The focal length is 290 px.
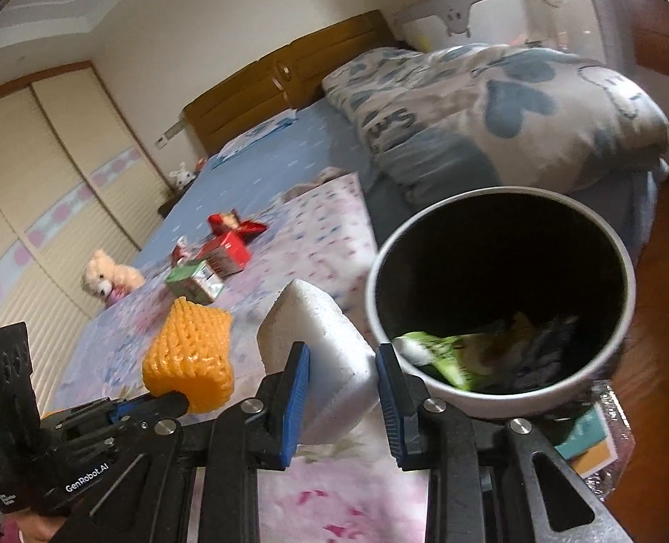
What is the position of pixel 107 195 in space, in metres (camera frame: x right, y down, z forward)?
(-1.723, -0.585, 1.674)

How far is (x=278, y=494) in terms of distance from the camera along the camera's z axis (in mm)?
144

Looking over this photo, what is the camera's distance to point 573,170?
268mm

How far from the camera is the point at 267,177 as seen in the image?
99.3cm

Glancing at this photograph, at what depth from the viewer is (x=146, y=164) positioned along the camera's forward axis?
2174 mm

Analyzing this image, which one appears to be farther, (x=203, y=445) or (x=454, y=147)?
(x=454, y=147)

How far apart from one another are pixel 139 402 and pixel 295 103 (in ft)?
7.629

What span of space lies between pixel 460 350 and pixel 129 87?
3.021m

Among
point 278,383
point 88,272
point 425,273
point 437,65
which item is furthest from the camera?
point 437,65

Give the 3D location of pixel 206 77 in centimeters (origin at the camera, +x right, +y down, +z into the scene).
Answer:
(-105.6, -159.1, 183.8)

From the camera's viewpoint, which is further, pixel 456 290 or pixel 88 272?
pixel 88 272

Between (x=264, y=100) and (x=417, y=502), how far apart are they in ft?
8.002

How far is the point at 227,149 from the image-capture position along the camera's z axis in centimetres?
195.9

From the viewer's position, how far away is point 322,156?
2.917ft

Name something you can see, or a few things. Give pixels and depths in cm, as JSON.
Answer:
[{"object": "teddy bear", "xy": [108, 276], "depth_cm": 61.2}, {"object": "round white bin", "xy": [383, 253], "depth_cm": 24.1}, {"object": "white foam block", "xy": [316, 353], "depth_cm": 11.8}, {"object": "green wrapper", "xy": [447, 353], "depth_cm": 21.5}]

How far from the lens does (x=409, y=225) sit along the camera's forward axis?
254mm

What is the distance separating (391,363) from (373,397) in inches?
0.77

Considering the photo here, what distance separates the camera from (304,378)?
106 millimetres
